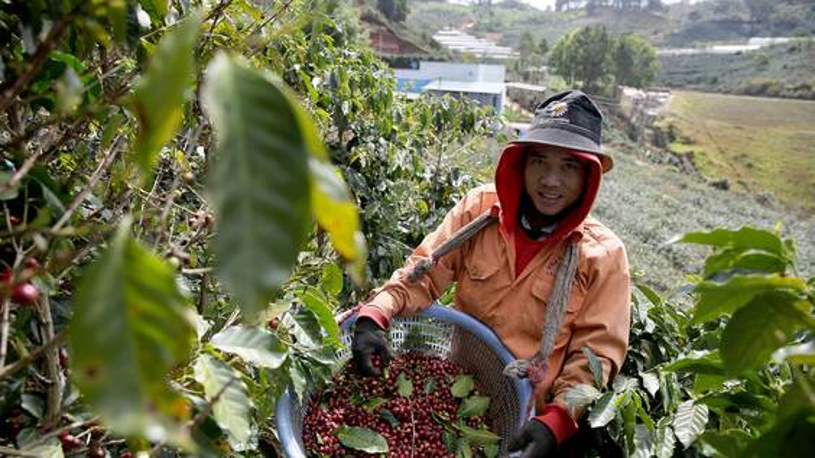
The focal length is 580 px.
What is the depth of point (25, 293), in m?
0.665
